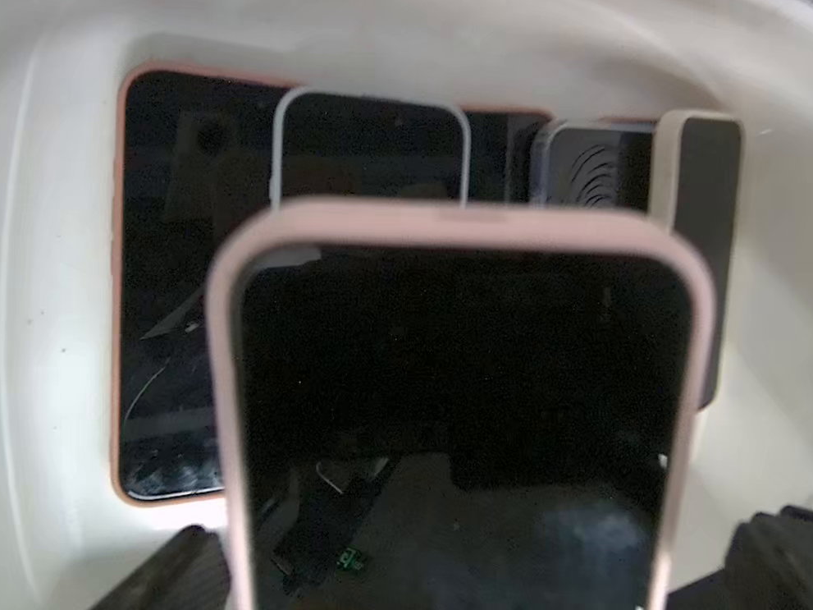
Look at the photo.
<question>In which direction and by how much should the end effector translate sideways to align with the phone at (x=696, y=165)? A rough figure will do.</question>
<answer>11 centimetres right</answer>
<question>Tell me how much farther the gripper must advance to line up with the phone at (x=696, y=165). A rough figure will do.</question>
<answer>Roughly 18 centimetres</answer>
